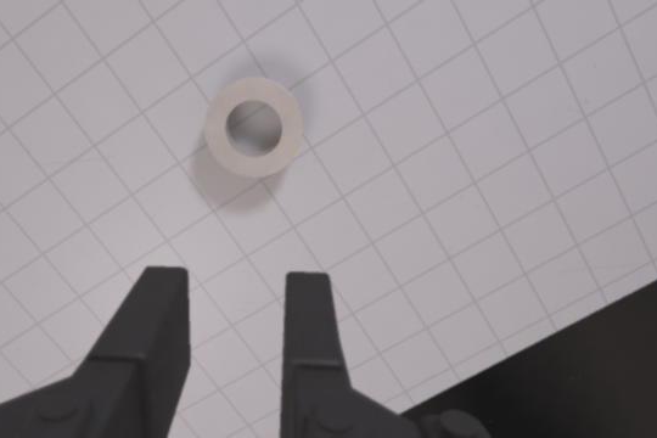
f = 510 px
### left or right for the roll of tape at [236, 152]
left

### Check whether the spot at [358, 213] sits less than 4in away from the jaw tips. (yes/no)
No.

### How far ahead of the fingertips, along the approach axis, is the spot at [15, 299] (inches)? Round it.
8

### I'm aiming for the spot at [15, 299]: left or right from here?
left

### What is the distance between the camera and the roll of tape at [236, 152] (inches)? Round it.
11

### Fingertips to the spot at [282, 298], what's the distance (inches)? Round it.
9

